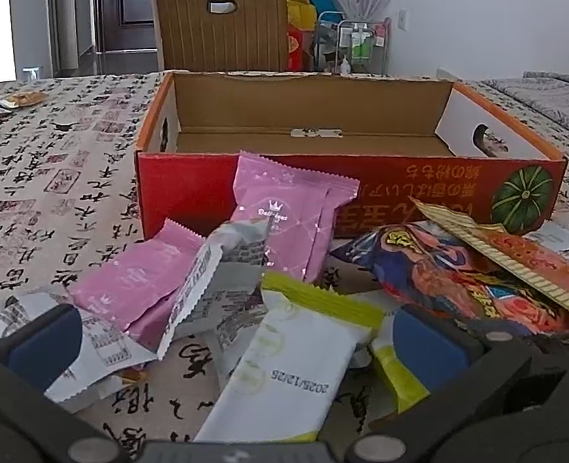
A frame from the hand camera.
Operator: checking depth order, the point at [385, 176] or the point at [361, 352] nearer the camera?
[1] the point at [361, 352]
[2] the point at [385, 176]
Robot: [1]
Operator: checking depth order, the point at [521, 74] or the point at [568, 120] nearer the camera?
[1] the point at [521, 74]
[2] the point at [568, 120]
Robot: [2]
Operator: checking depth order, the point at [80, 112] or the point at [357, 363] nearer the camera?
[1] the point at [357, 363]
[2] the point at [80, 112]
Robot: [1]
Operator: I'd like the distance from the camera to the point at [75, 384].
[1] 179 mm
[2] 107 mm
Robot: [1]
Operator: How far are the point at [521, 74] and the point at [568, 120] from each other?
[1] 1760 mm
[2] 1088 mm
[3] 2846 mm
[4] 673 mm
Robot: [4]
